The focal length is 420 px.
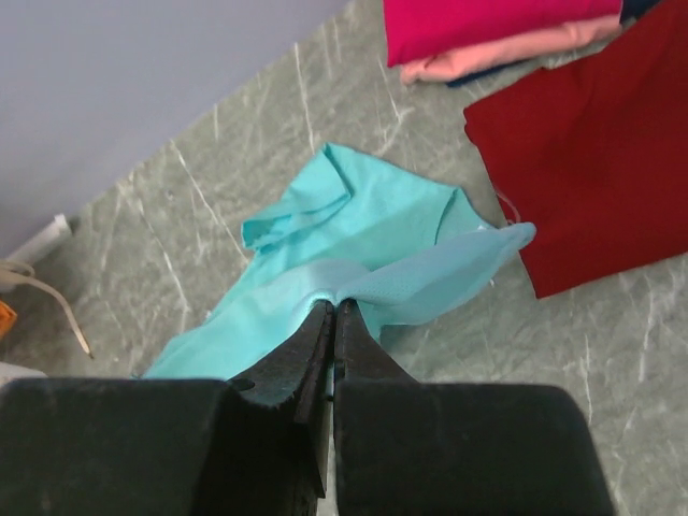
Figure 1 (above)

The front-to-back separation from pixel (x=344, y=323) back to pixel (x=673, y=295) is 0.259 m.
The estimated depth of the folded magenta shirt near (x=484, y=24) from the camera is 0.417 m.
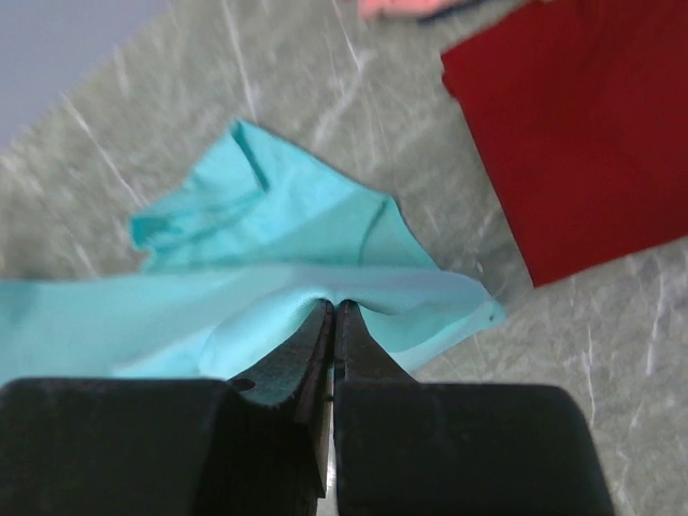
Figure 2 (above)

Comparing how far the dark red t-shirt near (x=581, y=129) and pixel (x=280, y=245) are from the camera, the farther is pixel (x=280, y=245).
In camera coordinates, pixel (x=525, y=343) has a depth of 0.361 m.
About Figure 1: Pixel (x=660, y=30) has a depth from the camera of 0.384 m.
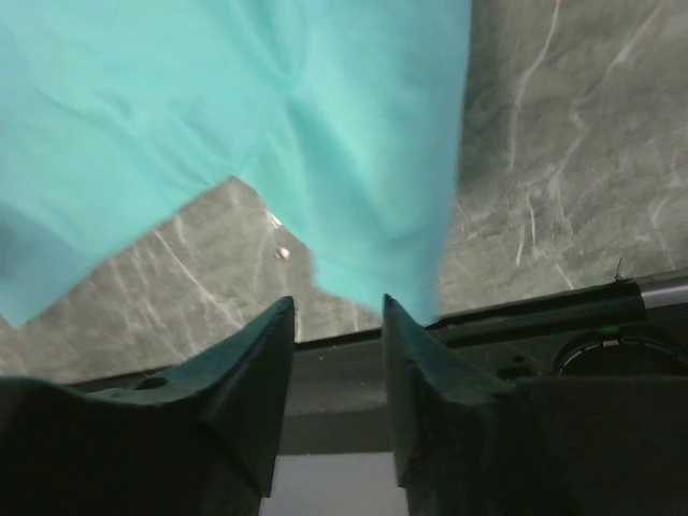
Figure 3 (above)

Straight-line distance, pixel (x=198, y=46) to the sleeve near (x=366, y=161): 0.114 m.
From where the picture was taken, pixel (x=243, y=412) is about 0.080 m away.
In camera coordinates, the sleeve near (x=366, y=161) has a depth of 0.198 m.
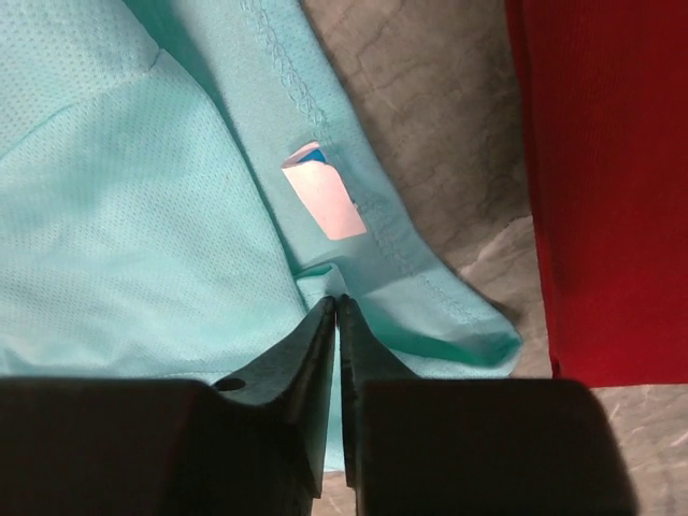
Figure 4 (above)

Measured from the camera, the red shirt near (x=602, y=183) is 0.093 m away.
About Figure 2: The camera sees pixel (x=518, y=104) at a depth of 0.347 m.
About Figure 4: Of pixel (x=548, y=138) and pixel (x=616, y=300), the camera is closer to pixel (x=548, y=138).
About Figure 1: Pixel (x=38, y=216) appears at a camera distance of 0.689 m.
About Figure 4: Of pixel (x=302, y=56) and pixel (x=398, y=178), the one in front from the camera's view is pixel (x=302, y=56).
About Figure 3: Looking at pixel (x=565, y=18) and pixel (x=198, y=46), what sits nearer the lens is pixel (x=565, y=18).
